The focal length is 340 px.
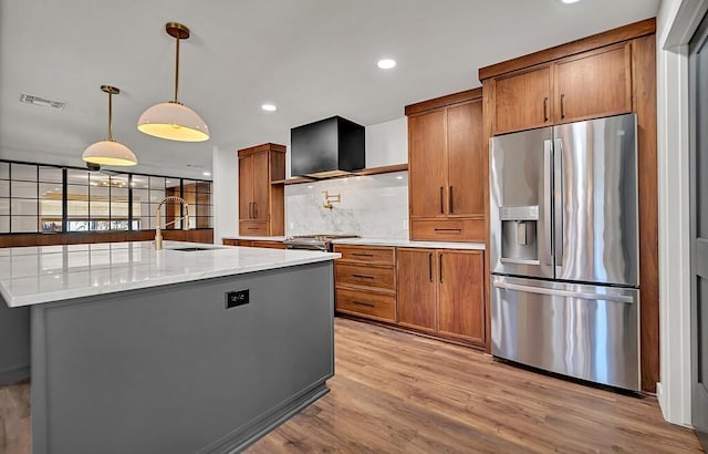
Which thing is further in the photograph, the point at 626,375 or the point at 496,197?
the point at 496,197

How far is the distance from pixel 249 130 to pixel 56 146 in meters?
3.63

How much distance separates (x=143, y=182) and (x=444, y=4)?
8.95 meters

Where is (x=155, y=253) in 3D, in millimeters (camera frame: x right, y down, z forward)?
(-1379, 181, 2354)

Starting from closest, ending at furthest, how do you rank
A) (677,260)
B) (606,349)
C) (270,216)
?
1. (677,260)
2. (606,349)
3. (270,216)

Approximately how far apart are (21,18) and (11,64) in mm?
889

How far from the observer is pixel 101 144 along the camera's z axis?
319 cm

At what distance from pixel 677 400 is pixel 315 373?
78.5 inches

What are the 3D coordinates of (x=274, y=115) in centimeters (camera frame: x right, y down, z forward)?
(-93, -130, 396)

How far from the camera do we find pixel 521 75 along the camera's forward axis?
2.60 metres

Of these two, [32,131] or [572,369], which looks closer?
[572,369]

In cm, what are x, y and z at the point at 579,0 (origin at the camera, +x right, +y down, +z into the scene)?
(128, -129, 193)

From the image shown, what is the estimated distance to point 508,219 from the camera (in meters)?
2.55

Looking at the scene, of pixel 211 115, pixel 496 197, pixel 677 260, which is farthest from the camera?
pixel 211 115

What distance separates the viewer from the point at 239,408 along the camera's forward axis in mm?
1672

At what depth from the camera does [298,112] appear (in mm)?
3873

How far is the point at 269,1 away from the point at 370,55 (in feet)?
2.92

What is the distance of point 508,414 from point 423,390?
0.51 metres

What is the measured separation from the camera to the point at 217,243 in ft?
18.9

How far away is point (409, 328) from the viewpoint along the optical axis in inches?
132

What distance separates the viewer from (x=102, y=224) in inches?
317

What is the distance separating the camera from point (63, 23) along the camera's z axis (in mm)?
2150
